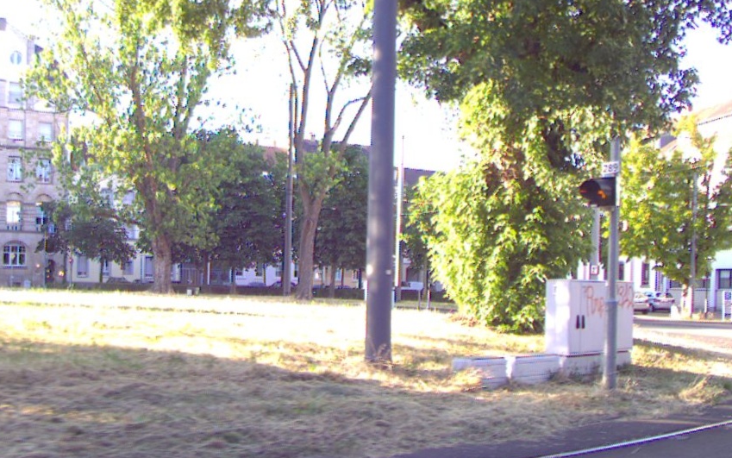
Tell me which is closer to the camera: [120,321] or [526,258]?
[120,321]

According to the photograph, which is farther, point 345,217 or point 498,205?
point 345,217

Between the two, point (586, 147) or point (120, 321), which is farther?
point (586, 147)

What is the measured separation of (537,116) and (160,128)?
2494cm

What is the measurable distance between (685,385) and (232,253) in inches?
2127

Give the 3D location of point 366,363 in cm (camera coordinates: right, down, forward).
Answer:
(-1, 171, 1128)

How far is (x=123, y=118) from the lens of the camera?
38.8m

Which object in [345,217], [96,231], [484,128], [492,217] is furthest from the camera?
[96,231]

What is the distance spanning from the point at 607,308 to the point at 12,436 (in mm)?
8140

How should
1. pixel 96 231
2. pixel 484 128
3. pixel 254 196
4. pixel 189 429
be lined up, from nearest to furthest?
pixel 189 429 → pixel 484 128 → pixel 254 196 → pixel 96 231

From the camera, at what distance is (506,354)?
12.1 m

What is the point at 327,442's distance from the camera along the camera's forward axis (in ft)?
23.7

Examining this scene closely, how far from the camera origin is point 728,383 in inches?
538

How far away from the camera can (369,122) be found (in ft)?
38.2

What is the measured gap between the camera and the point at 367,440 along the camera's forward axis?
739 centimetres

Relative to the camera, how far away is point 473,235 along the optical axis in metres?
17.5

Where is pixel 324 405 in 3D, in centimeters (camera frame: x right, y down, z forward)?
(-40, 164, 815)

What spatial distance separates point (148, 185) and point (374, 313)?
3035cm

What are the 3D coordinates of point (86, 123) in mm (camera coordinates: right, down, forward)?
(-12443, -4577, 36794)

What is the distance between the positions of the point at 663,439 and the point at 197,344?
5.38m

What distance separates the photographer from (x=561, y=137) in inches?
641

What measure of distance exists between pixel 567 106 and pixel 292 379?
10.2 meters

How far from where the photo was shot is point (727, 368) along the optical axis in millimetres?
14800
